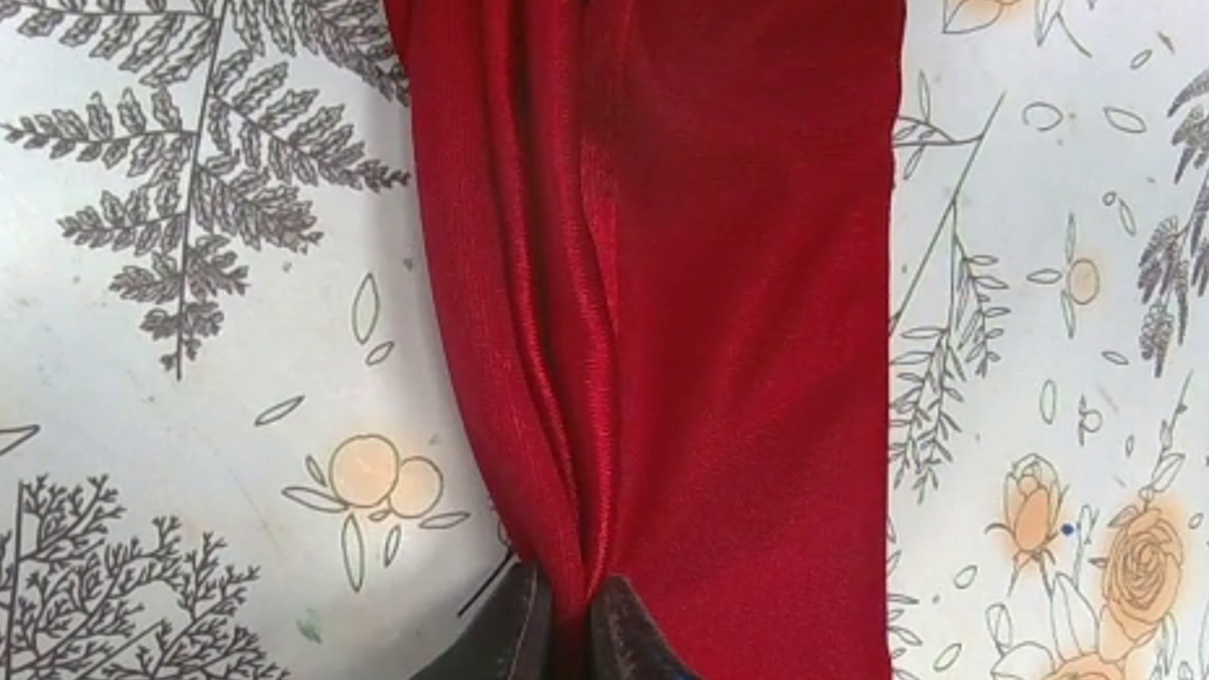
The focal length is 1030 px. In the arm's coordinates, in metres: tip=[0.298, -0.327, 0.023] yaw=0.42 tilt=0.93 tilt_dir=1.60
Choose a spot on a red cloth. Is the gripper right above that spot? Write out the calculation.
Red cloth: pixel (647, 24)
Spot straight below the gripper: (552, 588)
Offset right in the image ≈ 0.009 m
Offset up in the image ≈ 0.081 m
Image right, in the arm's axes = (cos(yaw), sin(yaw)) = (cos(0.42), sin(0.42)) = (0.913, 0.408)
Image up, in the arm's axes = (-sin(yaw), cos(yaw)) = (-0.408, 0.913)
Move = offset right * image right + offset up * image up = 0.009 * (0.913, 0.408) + 0.081 * (-0.408, 0.913) = (-0.025, 0.078) m
New position = tip + move = (0.298, -0.327) + (-0.025, 0.078) = (0.273, -0.249) m
Length of the move = sqrt((-0.025)^2 + 0.078^2) = 0.082 m
Lined up (within 0.02 m)? 0.082 >= 0.02, so no
